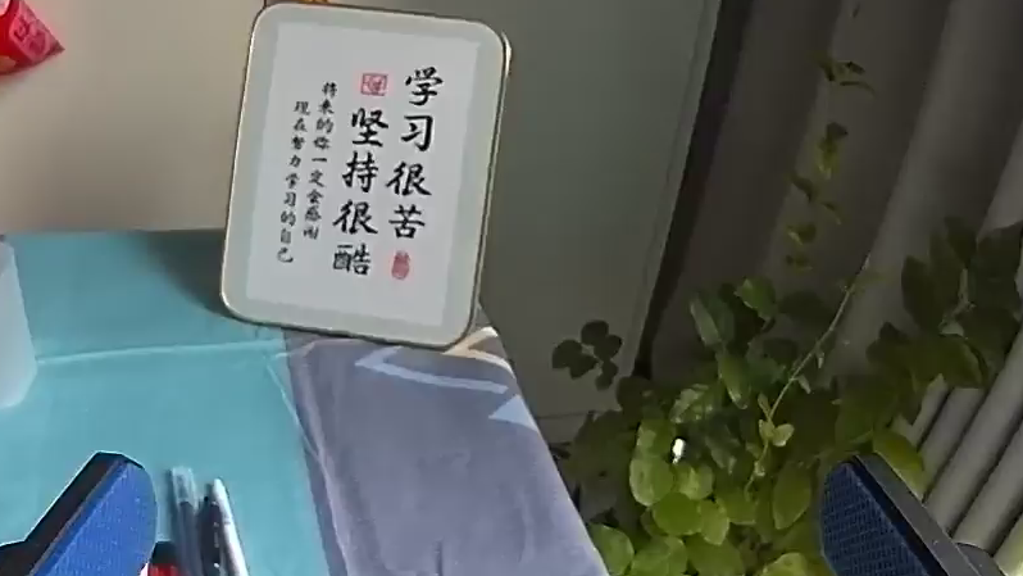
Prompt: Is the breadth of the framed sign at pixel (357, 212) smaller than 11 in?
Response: Yes.

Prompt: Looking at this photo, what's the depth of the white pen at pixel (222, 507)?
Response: 16.3 in.

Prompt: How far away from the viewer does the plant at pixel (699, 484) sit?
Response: 26.5 in.

